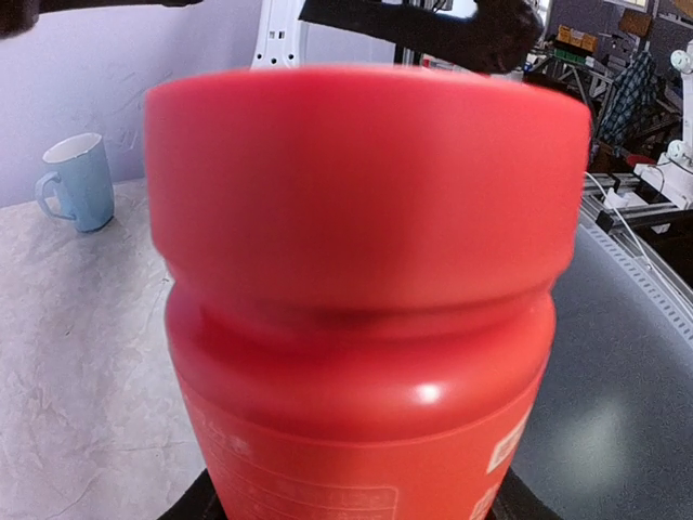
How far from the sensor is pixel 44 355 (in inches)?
10.94

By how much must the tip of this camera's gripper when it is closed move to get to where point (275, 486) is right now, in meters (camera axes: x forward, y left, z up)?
(-0.045, 0.012, 0.017)

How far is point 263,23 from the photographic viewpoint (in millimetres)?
338

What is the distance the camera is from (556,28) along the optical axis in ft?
9.333

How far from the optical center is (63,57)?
1.399 feet

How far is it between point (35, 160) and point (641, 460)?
0.929 metres

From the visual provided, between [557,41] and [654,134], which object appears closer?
[654,134]

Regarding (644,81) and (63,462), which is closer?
(63,462)

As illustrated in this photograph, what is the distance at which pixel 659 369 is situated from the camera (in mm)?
306

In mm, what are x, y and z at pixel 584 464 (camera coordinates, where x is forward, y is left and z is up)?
(237, -191, -164)

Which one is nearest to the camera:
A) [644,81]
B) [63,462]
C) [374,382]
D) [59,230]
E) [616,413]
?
[374,382]

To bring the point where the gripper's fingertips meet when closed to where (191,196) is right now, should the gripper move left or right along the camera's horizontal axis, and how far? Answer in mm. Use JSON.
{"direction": "left", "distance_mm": 19}

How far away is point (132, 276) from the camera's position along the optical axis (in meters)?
0.370

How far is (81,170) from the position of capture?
364 millimetres

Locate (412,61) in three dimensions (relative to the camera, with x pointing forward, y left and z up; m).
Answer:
(0.580, -0.108, 0.336)

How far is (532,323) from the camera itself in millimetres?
50

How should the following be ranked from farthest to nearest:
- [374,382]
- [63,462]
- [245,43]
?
1. [245,43]
2. [63,462]
3. [374,382]

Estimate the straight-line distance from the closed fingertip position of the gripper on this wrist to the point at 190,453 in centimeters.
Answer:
20.5

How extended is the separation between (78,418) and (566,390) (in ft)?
1.381

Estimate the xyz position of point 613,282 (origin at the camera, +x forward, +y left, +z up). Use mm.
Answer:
(414, -345, -28)

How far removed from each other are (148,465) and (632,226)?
2.338ft

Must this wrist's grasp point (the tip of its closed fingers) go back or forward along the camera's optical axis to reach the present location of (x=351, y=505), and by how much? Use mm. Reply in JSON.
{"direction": "back", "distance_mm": 46}

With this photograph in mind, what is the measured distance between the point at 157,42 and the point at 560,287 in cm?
65.9

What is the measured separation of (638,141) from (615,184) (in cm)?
270.3

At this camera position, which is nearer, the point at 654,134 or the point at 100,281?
the point at 100,281

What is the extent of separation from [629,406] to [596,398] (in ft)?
0.137

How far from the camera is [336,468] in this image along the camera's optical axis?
0.045 meters
